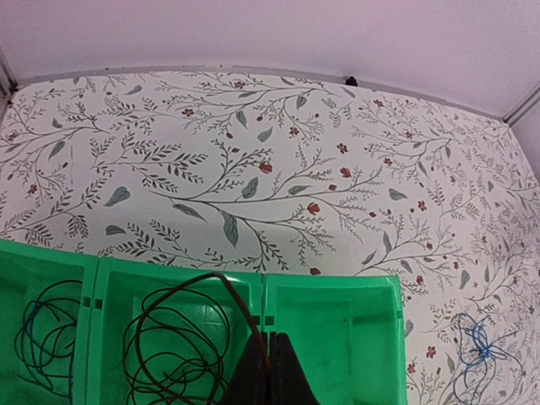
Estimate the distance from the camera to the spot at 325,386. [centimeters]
Approximately 24.0 cm.
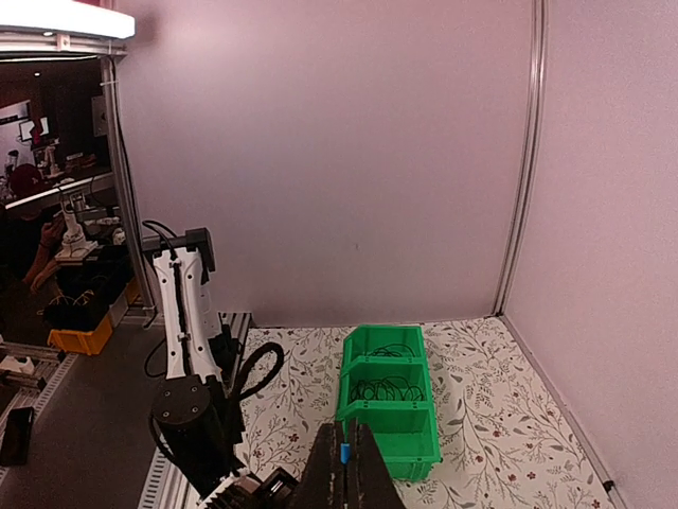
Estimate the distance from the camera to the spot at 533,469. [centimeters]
Approximately 52.0 cm.
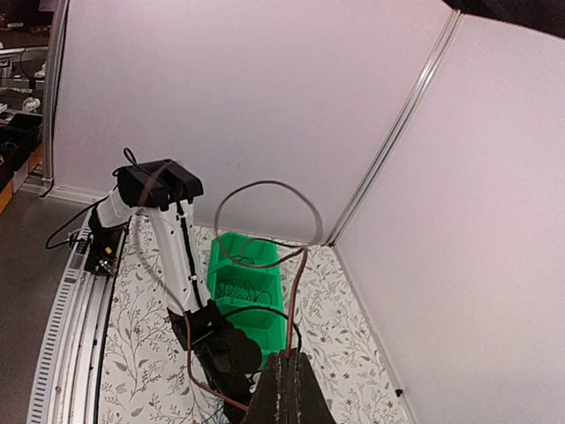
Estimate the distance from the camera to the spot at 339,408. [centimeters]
Approximately 58.1 cm.
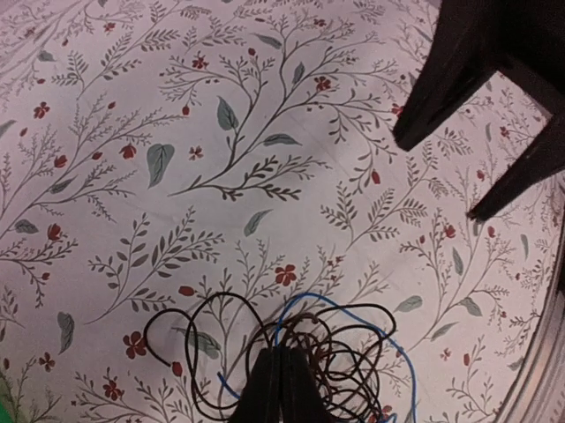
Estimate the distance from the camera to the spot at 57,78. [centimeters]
Approximately 19.8 cm.
